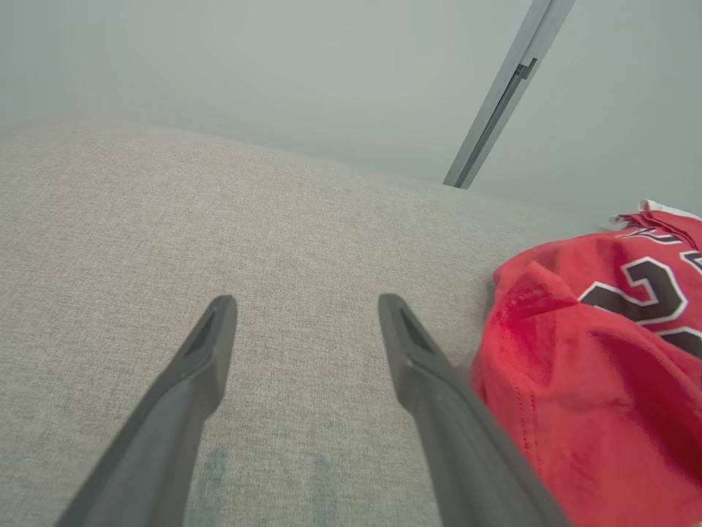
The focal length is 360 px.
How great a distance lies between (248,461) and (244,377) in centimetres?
4.0

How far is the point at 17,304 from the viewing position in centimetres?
16.7

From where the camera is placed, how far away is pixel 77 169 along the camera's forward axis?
27.3 centimetres

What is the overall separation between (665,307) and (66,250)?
0.357m

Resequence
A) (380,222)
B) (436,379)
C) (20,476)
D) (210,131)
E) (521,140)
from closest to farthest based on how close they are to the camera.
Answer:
(436,379) < (20,476) < (380,222) < (210,131) < (521,140)

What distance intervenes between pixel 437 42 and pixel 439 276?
50.9 centimetres

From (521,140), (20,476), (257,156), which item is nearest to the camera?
(20,476)

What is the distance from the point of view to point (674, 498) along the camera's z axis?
6.25 inches

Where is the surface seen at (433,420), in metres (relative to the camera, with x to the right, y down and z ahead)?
(0.016, 0.030, 0.070)

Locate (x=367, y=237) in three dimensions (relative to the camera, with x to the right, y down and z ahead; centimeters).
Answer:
(1.3, -2.1, 29.5)

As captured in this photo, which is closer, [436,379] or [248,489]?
[436,379]

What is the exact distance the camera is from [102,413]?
0.142 metres

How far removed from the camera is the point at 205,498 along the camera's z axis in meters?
0.133

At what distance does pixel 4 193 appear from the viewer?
23.1cm

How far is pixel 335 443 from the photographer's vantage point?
164 millimetres

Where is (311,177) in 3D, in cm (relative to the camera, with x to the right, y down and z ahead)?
(-4.1, -8.7, 36.8)

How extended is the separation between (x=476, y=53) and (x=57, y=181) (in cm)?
64.5

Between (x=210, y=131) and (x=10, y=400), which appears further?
(x=210, y=131)

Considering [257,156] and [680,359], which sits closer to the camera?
[680,359]

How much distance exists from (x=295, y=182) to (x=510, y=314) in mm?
235

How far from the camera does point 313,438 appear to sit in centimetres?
16.2

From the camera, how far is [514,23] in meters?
0.610

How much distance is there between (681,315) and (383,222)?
205 millimetres
